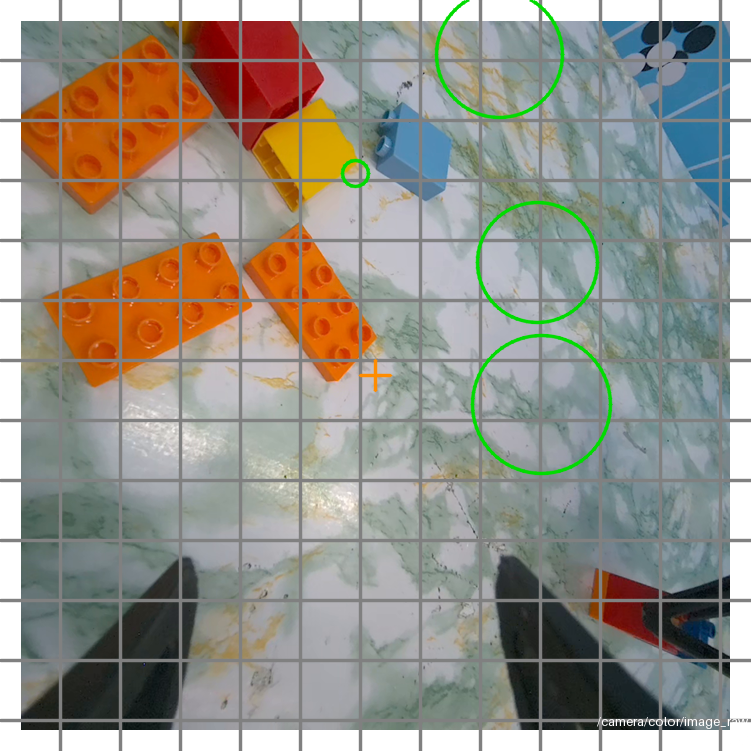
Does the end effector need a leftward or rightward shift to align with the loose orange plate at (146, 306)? Left.
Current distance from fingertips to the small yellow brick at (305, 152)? 16.2 cm.
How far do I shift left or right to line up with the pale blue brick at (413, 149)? 4.1 cm right.
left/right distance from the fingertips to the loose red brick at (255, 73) 3.2 cm left.
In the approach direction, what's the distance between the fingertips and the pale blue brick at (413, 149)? 17.7 cm.
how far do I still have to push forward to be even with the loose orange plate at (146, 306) 7.6 cm.
